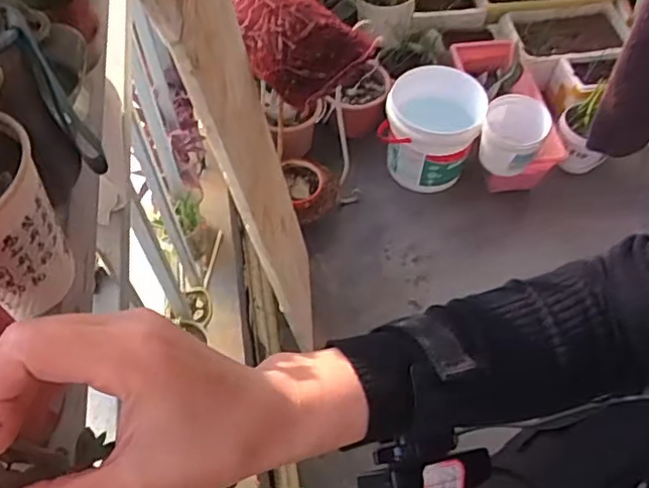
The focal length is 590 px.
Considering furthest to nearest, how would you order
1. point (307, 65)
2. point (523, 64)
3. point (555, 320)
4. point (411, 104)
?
point (523, 64) > point (411, 104) > point (307, 65) > point (555, 320)

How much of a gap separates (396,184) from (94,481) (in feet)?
5.205

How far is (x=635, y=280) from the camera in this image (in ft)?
1.039

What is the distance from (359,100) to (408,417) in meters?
1.581

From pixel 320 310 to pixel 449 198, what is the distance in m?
0.549

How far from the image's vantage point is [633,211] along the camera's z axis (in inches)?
67.30

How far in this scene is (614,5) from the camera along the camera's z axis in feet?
6.712

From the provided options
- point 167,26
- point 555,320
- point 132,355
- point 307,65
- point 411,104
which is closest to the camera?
point 132,355

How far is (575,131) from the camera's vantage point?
1.675 meters

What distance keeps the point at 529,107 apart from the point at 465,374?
133.7 cm

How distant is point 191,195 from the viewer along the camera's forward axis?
1115 mm

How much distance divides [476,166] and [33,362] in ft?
5.457

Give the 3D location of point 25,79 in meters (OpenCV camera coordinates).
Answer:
(-0.170, -0.094, 0.336)

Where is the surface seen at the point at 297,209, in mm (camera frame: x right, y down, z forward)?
(-70, -91, 1542)

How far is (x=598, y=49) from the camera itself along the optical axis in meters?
1.911

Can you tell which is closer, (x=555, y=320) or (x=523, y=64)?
(x=555, y=320)

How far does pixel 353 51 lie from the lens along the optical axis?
108.1cm

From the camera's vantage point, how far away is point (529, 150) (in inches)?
57.17

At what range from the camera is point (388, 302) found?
1.505 m

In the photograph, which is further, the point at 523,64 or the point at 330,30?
the point at 523,64

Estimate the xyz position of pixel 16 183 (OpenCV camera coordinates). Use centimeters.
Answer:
(-14.8, -2.9, 28.3)

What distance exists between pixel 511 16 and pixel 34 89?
1.976 metres
